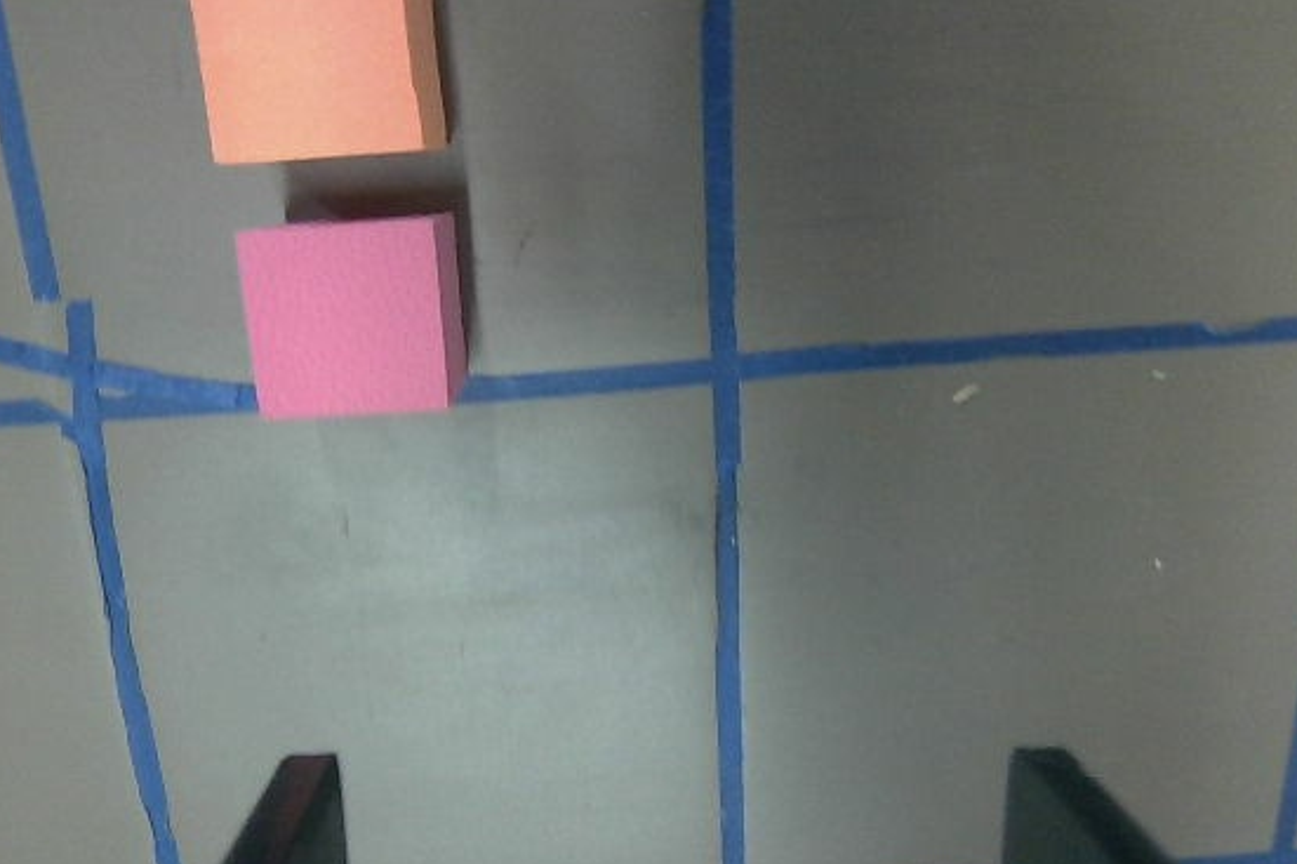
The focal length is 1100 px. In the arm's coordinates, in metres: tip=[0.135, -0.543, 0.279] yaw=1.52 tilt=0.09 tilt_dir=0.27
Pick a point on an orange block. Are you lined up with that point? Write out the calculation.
Orange block: pixel (311, 24)
Going straight down, the gripper lands at: (621, 399)
Offset right in the picture ≈ -0.088 m
Offset up in the picture ≈ 0.123 m
Picture right, in the arm's axes = (cos(yaw), sin(yaw)) = (cos(1.52), sin(1.52)) = (0.051, 0.999)
Picture up, in the arm's axes = (-sin(yaw), cos(yaw)) = (-0.999, 0.051)
Move = offset right × picture right + offset up × picture up = -0.088 × (0.051, 0.999) + 0.123 × (-0.999, 0.051) = (-0.127, -0.082) m
New position = tip + move = (0.135, -0.543) + (-0.127, -0.082) = (0.008, -0.625) m
Distance to move = √((-0.127)² + (-0.082)²) = 0.151 m
Lined up (within 0.02 m)? 0.151 ≥ 0.02, so no
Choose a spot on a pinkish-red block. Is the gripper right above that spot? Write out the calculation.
Pinkish-red block: pixel (354, 302)
Going straight down, the gripper lands at: (621, 399)
Offset right in the picture ≈ -0.083 m
Offset up in the picture ≈ 0.044 m
Picture right, in the arm's axes = (cos(yaw), sin(yaw)) = (cos(1.52), sin(1.52)) = (0.051, 0.999)
Picture up, in the arm's axes = (-sin(yaw), cos(yaw)) = (-0.999, 0.051)
Move = offset right × picture right + offset up × picture up = -0.083 × (0.051, 0.999) + 0.044 × (-0.999, 0.051) = (-0.048, -0.081) m
New position = tip + move = (0.135, -0.543) + (-0.048, -0.081) = (0.087, -0.624) m
Distance to move = √((-0.048)² + (-0.081)²) = 0.094 m
Lined up (within 0.02 m)? 0.094 ≥ 0.02, so no
